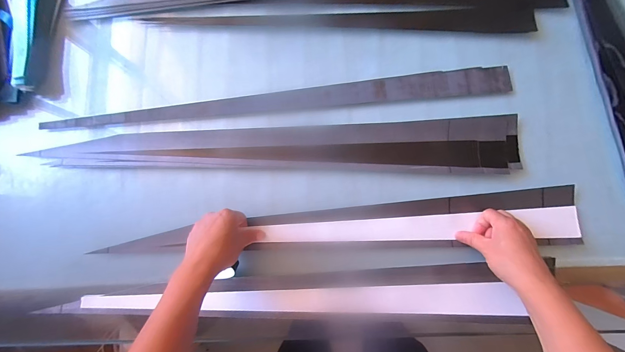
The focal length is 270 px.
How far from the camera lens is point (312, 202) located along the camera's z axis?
46.7 centimetres

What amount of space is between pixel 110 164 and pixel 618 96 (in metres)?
0.892

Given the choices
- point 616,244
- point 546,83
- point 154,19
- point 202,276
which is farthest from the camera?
point 154,19

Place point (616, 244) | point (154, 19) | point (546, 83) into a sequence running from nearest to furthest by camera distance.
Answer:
point (616, 244), point (546, 83), point (154, 19)

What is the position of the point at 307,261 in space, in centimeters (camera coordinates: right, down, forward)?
(-0.9, 15.6, 48.8)

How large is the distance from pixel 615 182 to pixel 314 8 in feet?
1.975

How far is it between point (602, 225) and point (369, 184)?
0.376 meters

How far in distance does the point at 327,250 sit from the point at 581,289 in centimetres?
73.8

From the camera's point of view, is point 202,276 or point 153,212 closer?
point 202,276

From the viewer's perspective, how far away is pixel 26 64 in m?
0.509

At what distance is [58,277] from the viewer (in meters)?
0.468

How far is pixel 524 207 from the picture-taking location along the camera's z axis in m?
0.445

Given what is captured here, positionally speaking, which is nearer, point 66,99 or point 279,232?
point 279,232

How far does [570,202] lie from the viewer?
1.430 ft

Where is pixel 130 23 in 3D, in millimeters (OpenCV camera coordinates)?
(-356, -297, 524)

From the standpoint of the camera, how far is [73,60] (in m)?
0.562

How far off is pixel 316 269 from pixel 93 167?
1.469ft

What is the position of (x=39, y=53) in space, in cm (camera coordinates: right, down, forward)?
(-53.3, -23.9, 52.3)

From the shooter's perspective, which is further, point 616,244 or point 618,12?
point 618,12

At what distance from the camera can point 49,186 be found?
1.603ft

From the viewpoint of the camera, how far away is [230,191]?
0.474 meters

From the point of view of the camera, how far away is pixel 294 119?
0.484 meters

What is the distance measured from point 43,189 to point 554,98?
3.059ft
